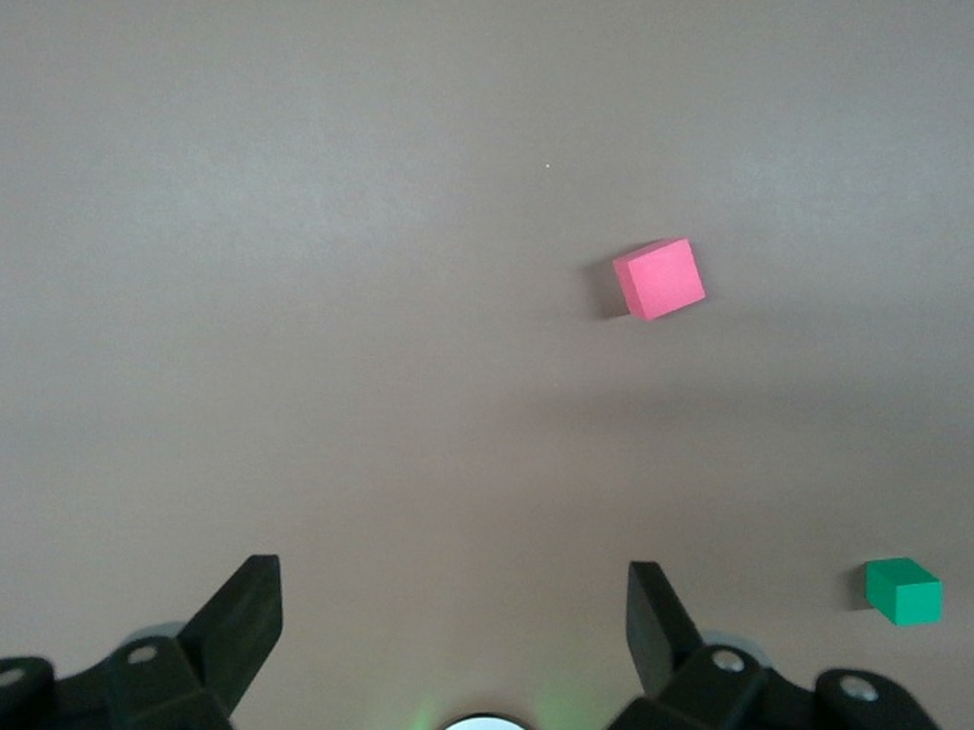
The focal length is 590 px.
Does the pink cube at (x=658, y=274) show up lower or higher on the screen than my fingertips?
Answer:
higher
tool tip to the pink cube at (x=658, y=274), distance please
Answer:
roughly 44.2 cm
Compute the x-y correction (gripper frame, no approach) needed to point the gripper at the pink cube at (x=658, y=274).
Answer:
16.4 cm to the right, then 11.8 cm up
